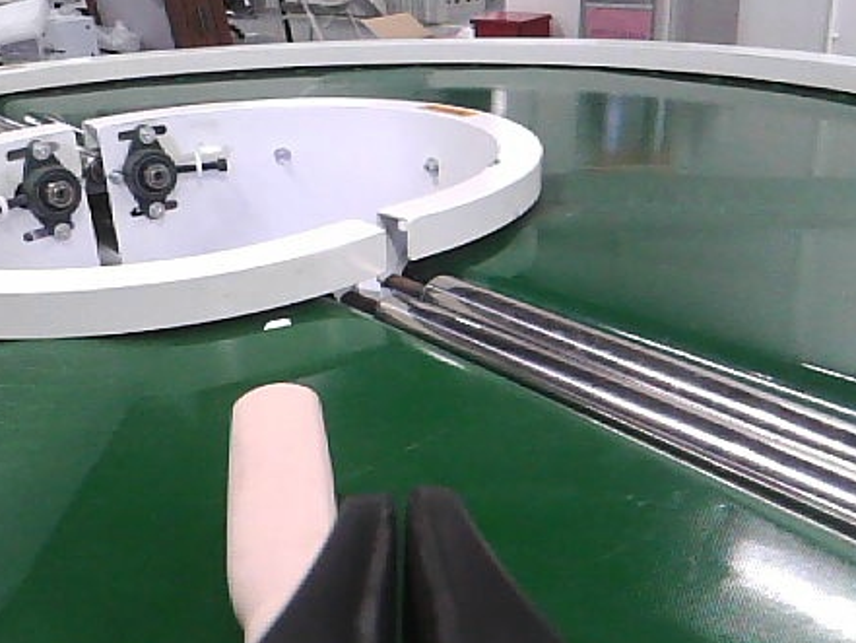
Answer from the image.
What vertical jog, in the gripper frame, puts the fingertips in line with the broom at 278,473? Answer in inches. Move the gripper 4.2 inches down.
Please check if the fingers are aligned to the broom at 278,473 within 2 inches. No
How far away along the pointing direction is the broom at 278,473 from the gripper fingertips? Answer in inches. 8.1 inches in the pointing direction.
